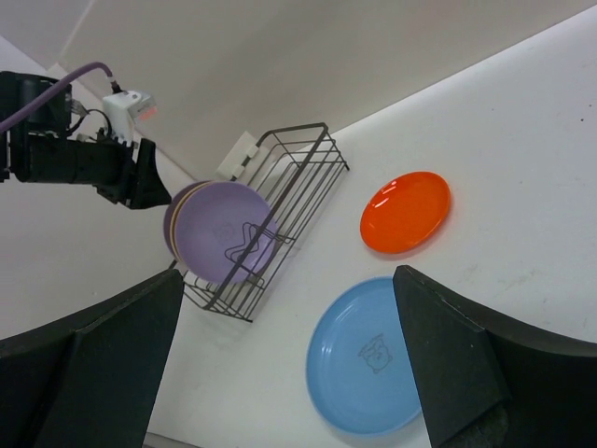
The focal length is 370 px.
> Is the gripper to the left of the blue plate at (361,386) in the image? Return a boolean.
True
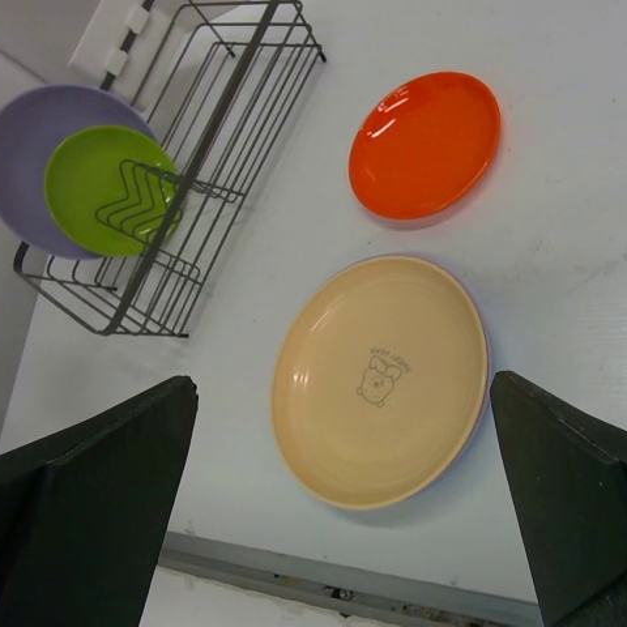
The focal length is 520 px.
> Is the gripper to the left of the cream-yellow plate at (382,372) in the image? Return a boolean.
True
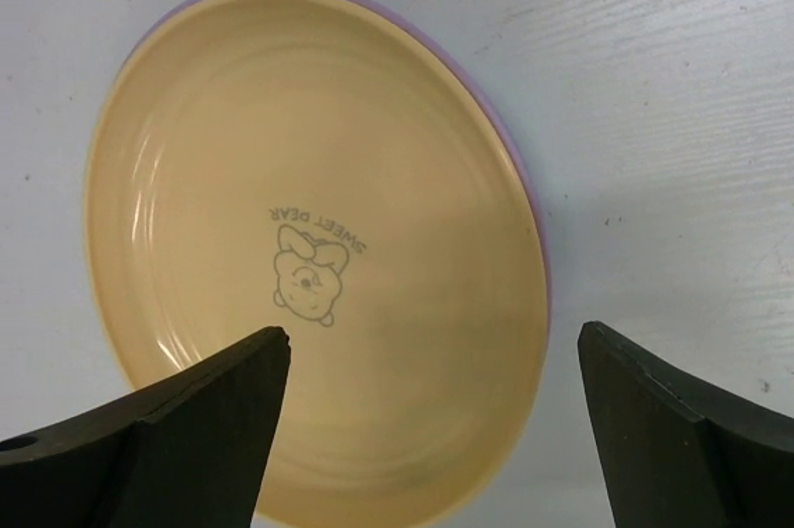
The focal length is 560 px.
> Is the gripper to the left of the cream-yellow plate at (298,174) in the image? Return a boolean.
False
